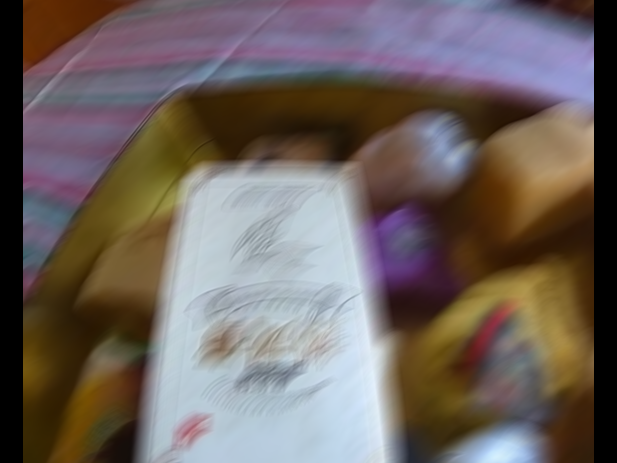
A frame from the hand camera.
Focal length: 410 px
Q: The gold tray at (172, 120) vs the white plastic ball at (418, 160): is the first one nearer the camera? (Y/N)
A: N.
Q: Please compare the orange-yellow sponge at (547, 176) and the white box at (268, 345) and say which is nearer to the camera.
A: white box
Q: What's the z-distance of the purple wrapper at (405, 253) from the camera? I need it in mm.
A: 165
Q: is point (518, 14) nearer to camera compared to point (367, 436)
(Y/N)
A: N.
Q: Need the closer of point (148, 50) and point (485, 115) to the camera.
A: point (485, 115)
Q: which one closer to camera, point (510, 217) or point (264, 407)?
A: point (264, 407)
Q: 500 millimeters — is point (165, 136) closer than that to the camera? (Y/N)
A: Y.
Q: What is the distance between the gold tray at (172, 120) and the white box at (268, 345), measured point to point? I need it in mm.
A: 215
